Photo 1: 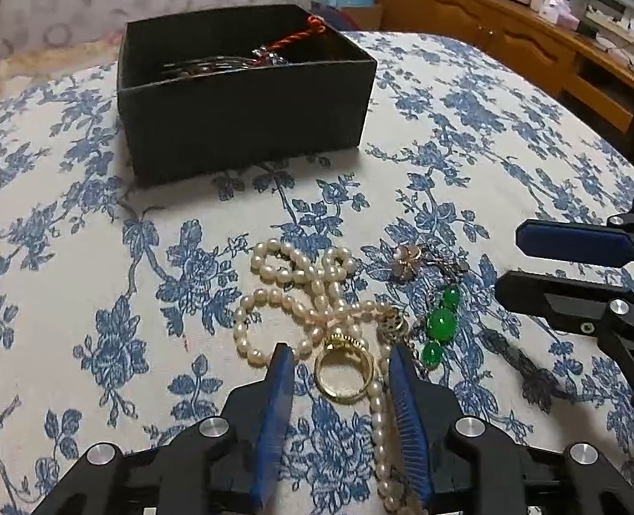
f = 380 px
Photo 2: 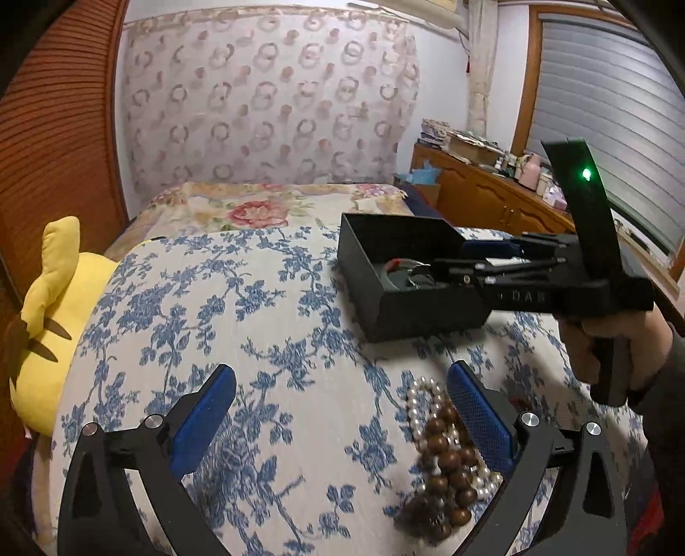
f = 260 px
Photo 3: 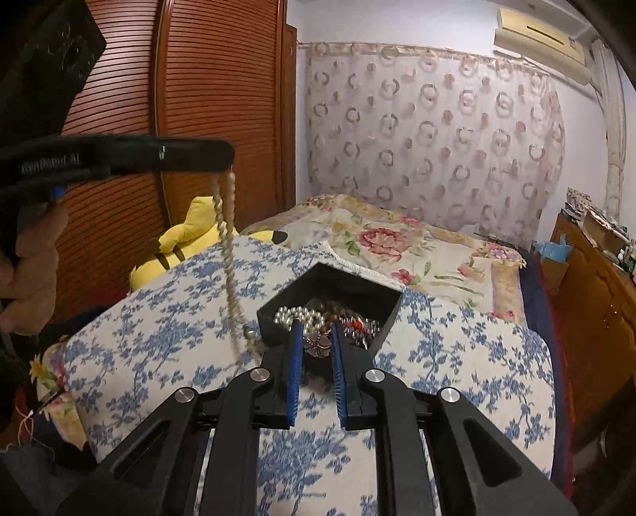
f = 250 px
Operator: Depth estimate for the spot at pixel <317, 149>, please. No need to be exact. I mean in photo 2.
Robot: 1.84 m.
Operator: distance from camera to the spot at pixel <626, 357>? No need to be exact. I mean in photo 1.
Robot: 0.09 m.
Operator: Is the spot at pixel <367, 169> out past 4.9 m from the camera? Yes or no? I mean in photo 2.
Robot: No.
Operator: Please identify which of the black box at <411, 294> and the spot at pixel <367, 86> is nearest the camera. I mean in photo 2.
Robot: The black box at <411, 294>.
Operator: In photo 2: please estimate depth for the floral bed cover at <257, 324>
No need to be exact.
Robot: 0.21 m.
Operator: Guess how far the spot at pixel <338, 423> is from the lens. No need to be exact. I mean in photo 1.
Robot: 0.12 m.
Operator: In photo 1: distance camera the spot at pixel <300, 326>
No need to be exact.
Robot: 0.14 m.
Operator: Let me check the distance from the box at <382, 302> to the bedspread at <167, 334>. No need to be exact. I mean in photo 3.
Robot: 0.30 m.
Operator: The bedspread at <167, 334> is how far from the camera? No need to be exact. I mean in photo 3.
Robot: 0.29 m.
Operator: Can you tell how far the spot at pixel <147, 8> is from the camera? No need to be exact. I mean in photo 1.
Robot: 1.52 m.
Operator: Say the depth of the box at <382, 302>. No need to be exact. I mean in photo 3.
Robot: 0.31 m.
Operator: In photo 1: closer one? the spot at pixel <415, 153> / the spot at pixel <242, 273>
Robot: The spot at pixel <242, 273>.
